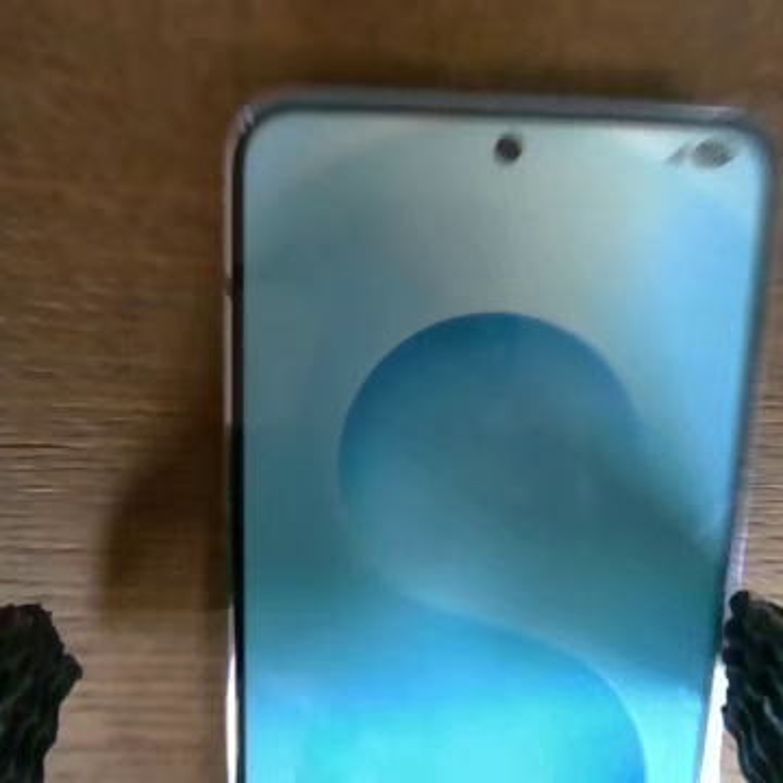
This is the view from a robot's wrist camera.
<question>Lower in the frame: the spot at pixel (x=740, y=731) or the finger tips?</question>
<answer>the spot at pixel (x=740, y=731)</answer>
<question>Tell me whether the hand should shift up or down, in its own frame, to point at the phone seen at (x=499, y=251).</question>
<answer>up</answer>
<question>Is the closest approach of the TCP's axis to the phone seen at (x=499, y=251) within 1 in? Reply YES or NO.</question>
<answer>NO</answer>
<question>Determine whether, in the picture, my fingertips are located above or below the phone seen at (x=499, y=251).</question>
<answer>below</answer>
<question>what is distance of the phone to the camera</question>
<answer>3.7 in</answer>
